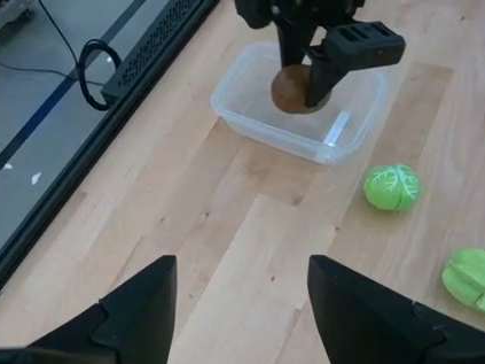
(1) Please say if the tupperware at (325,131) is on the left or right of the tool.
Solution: right
